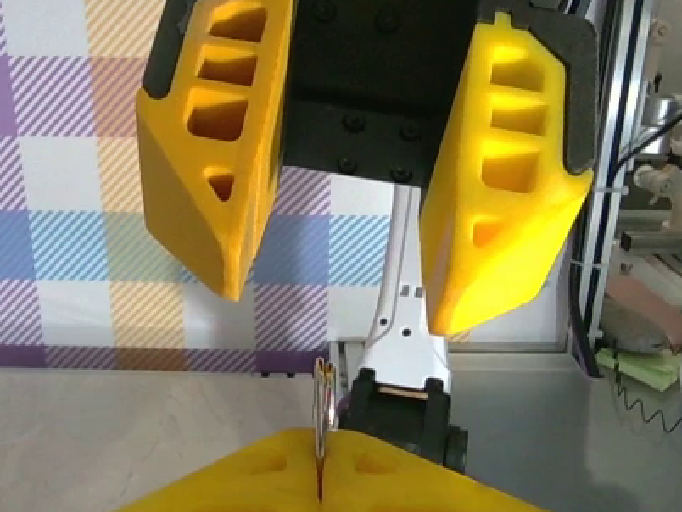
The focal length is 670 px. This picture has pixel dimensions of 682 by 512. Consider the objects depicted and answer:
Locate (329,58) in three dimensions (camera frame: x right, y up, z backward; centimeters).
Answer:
(-0.3, 5.1, -16.9)

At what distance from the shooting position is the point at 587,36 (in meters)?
0.139

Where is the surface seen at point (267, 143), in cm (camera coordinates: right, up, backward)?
(-1.4, 2.1, -12.5)

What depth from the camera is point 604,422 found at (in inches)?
27.36

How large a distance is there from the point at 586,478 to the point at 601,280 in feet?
0.823

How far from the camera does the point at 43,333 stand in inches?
32.21

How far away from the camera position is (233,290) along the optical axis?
11.5 cm

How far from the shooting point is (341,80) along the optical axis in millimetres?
172

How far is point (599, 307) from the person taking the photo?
79.2 centimetres

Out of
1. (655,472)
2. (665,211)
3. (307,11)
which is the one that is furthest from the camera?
(665,211)

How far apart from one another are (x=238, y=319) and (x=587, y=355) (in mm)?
413

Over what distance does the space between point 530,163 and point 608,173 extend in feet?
2.163

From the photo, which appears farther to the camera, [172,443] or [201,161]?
[172,443]

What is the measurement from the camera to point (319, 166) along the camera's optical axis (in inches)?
7.43

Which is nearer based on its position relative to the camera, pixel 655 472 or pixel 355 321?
pixel 655 472

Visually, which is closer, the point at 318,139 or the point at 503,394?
the point at 318,139

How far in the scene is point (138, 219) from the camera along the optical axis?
76.8cm

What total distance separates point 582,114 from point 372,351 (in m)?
0.350

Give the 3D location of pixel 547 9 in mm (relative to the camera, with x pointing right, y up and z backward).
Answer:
(45, 54, -143)

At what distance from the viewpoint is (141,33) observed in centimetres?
69.1

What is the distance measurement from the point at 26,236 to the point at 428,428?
0.555m

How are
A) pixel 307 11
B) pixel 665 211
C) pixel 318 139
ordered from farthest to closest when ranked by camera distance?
1. pixel 665 211
2. pixel 318 139
3. pixel 307 11

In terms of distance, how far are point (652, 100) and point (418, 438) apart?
476 millimetres
